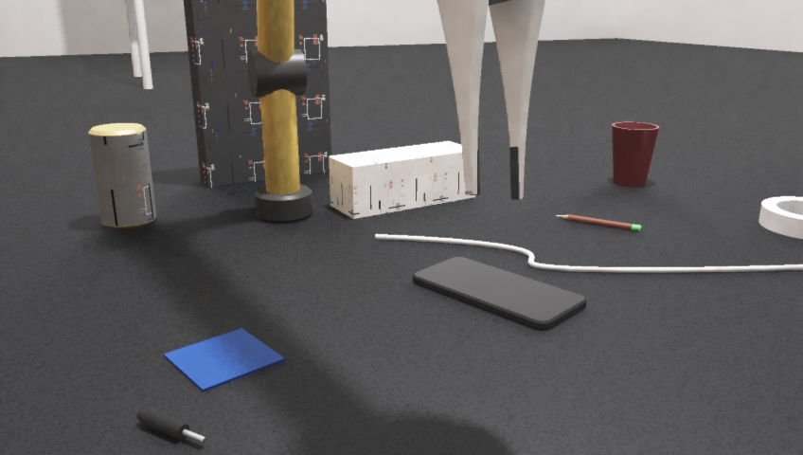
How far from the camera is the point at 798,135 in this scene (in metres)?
1.438

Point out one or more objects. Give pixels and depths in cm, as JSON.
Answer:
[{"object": "plug", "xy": [168, 426], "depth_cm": 45.0}, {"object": "phone", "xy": [501, 292], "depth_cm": 65.5}]

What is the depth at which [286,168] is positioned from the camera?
2.865 feet

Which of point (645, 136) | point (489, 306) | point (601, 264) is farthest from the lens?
point (645, 136)

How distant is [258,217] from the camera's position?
89.1 centimetres

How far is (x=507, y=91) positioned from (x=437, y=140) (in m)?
0.966

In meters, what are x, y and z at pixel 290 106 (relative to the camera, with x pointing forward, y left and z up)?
(0.855, 0.137, 0.149)

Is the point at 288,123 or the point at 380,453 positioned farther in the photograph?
the point at 288,123

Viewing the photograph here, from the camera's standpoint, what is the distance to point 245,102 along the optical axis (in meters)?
1.035

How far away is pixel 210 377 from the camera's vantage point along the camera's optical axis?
0.520 m

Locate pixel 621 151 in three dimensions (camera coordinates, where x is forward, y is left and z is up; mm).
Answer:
(1033, -329, 114)

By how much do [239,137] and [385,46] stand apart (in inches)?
119.61

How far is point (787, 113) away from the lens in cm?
170.5

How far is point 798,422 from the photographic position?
0.469 metres

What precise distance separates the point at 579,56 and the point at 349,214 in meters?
2.705

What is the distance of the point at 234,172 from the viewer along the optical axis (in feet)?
3.466

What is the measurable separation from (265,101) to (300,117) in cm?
23.5

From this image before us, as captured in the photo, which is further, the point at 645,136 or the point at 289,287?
the point at 645,136
